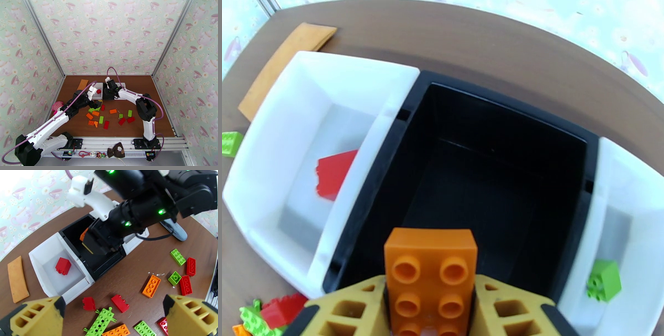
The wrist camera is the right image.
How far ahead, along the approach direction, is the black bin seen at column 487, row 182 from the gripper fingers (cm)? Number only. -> 10.4
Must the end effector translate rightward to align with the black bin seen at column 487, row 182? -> Yes.
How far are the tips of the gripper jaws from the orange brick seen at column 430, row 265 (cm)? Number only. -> 2.6
